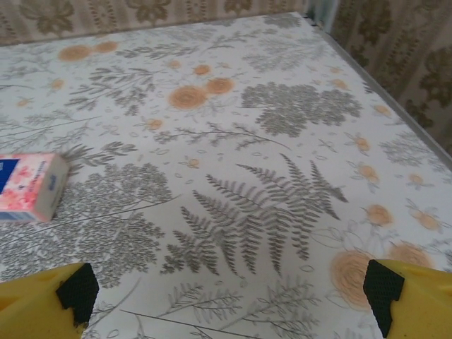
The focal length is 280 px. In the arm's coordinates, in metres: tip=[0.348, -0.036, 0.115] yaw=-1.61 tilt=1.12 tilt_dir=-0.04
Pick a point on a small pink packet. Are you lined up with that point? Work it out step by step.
Small pink packet: pixel (28, 185)
Spot straight below the gripper: (230, 328)
Error right in the image: about -0.148 m
Error up in the image: about 0.087 m
Image right, in the arm's axes = (cos(yaw), sin(yaw)) = (cos(-1.61), sin(-1.61)) = (-0.039, -0.999)
Image up, in the arm's axes = (-sin(yaw), cos(yaw)) = (0.999, -0.039)
Move = error right * image right + error up * image up = -0.148 * (-0.039, -0.999) + 0.087 * (0.999, -0.039) = (0.093, 0.144) m
Target = tip + move = (0.348, -0.036) + (0.093, 0.144) = (0.441, 0.108) m
Length of the move = sqrt(0.093^2 + 0.144^2) = 0.171 m
Lined up (within 0.02 m)? 0.171 >= 0.02, so no
